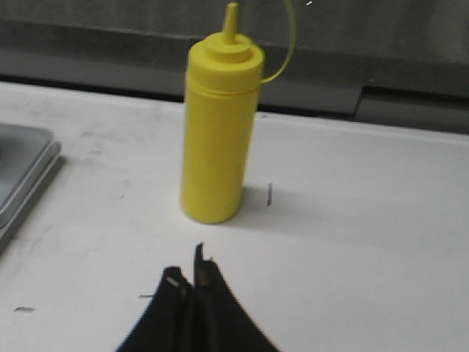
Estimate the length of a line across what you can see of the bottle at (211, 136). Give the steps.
True size ~ 17.6 cm
Opposite edges: (185, 212), (246, 36)
Size in the image = sqrt((246 - 185)**2 + (212 - 36)**2) = 186 px
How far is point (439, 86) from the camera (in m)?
0.538
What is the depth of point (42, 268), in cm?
39.3
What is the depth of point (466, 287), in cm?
39.2
